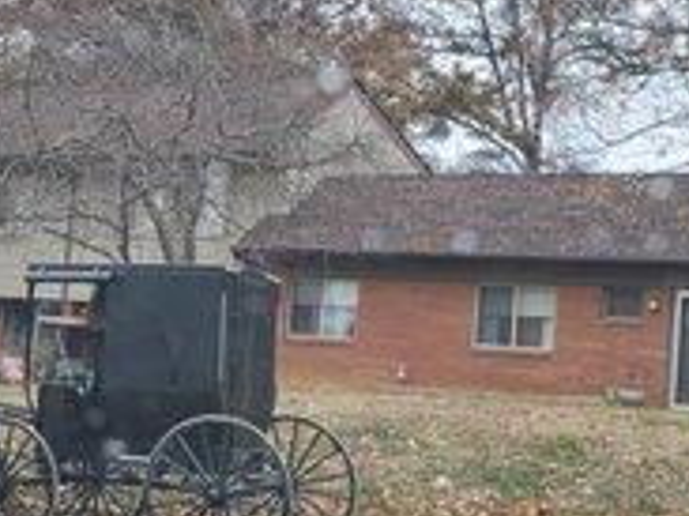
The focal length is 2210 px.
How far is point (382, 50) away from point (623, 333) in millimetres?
13351

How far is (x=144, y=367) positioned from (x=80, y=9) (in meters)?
17.2

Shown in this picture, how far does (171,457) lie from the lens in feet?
52.7

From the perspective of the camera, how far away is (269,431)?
17265 mm

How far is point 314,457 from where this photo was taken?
19.0 m

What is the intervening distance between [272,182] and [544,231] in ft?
16.2

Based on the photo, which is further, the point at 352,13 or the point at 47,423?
the point at 352,13

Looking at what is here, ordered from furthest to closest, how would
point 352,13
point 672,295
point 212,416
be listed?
point 352,13
point 672,295
point 212,416

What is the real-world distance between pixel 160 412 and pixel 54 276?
1374 mm

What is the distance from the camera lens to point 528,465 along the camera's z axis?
19.3m

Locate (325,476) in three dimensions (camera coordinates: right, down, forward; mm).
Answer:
(-148, 1738, 17638)

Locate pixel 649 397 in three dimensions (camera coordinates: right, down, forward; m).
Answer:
(4.70, 2.18, 35.12)

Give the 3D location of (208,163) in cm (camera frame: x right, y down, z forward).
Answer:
(-195, -136, 3194)

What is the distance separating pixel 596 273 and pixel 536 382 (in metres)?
2.01

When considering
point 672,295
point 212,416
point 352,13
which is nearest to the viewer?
point 212,416

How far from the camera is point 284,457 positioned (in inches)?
692

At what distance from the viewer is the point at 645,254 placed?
3567cm

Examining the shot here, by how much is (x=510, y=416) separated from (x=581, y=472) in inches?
125

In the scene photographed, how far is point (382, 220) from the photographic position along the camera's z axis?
38.5 meters

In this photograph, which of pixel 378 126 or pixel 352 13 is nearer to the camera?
pixel 378 126

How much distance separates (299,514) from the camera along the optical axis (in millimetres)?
16786

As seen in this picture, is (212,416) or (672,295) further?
(672,295)

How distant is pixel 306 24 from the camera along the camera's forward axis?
37641mm
